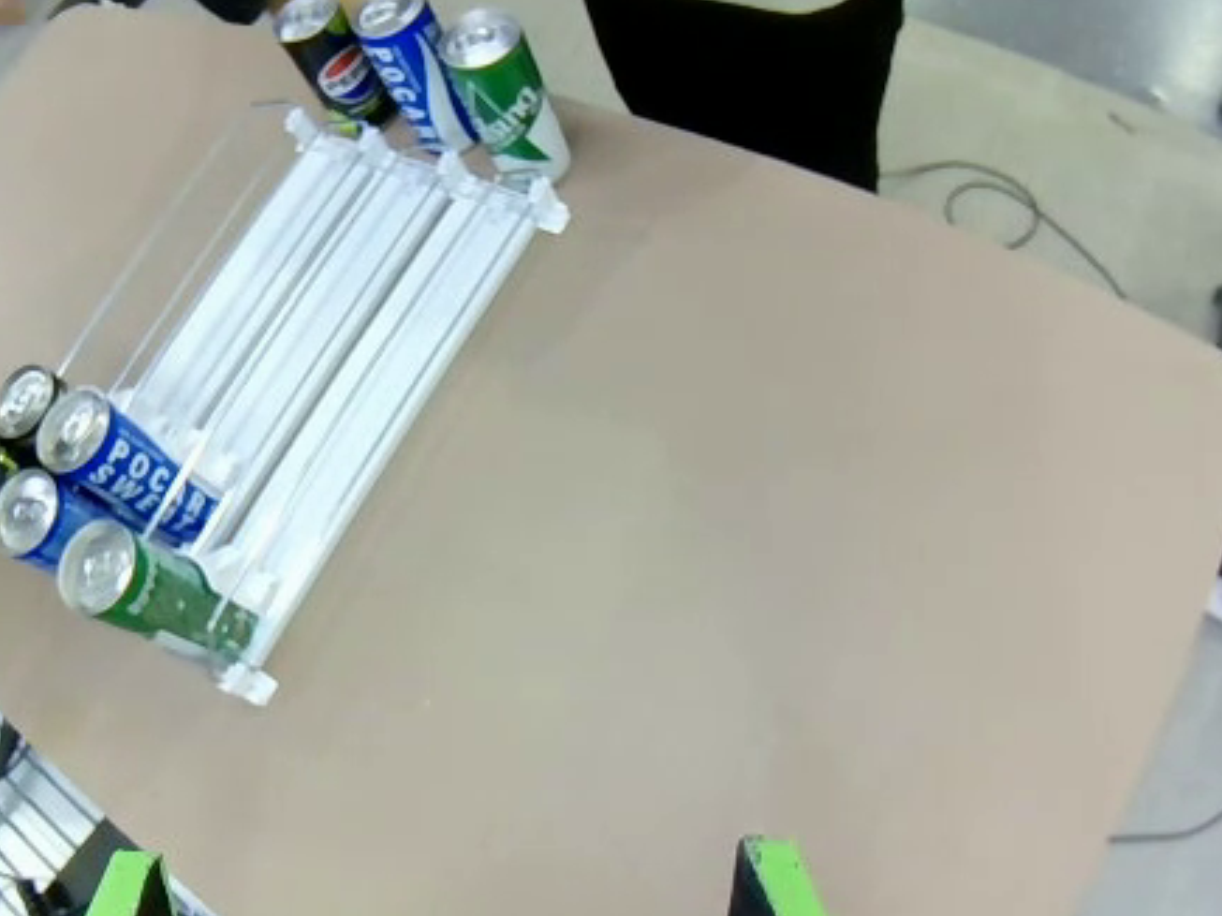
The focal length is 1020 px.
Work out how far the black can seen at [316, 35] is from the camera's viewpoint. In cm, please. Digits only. 64.3
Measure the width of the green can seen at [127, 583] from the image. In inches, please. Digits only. 1.9
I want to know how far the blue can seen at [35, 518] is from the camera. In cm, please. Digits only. 54.0
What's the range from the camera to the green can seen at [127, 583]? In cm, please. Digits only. 50.8
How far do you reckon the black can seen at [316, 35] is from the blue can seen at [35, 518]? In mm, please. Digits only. 379
